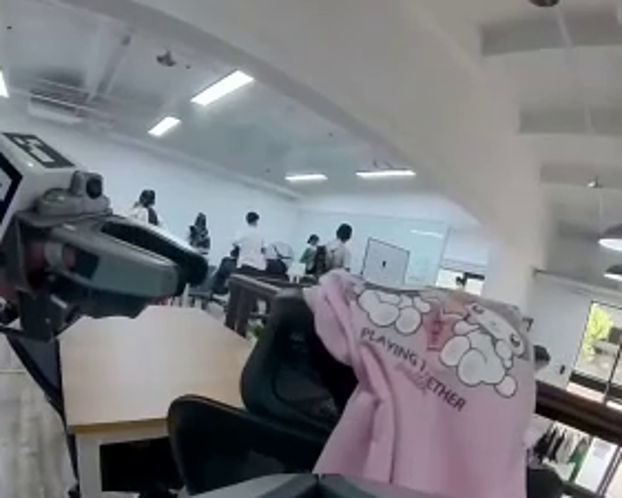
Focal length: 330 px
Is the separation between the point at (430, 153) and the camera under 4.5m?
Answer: yep
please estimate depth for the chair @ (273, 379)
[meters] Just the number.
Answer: 0.37
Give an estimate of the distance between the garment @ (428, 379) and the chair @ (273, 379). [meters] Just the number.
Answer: 0.23
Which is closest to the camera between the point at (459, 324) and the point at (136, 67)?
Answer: point at (459, 324)
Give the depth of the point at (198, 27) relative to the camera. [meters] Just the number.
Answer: 1.59
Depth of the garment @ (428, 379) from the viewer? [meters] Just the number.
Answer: 0.19
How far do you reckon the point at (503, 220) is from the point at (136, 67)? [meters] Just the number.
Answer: 5.79
